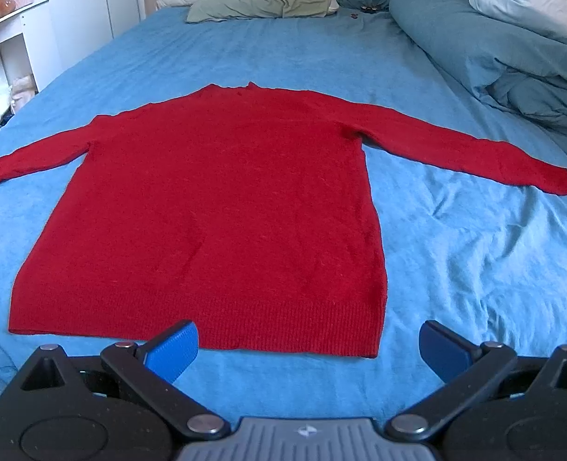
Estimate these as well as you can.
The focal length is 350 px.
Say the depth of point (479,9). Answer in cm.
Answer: 66.0 cm
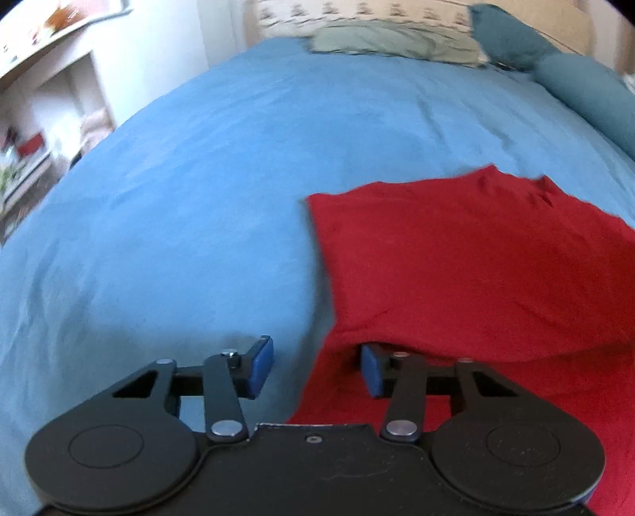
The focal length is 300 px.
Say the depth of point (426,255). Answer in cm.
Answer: 19.4 cm
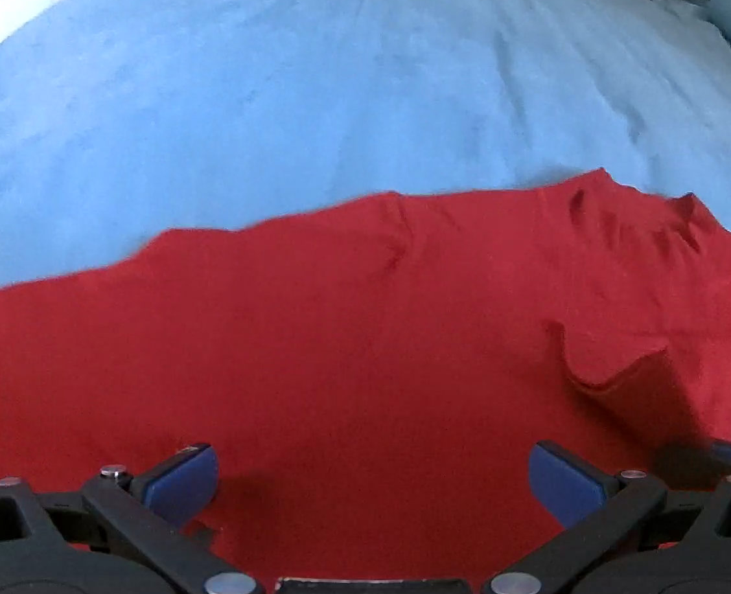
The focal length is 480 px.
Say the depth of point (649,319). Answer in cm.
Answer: 21.4 cm
